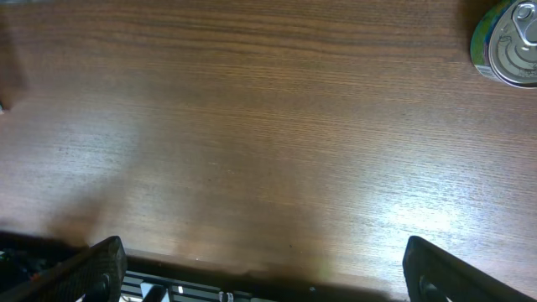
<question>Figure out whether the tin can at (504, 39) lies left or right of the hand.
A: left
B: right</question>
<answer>B</answer>
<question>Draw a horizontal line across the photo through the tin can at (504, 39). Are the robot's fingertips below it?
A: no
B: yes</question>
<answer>B</answer>
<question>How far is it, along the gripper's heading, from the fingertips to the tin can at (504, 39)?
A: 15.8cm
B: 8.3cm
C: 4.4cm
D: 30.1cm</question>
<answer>A</answer>
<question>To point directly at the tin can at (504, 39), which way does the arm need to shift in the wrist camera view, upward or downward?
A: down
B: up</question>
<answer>B</answer>
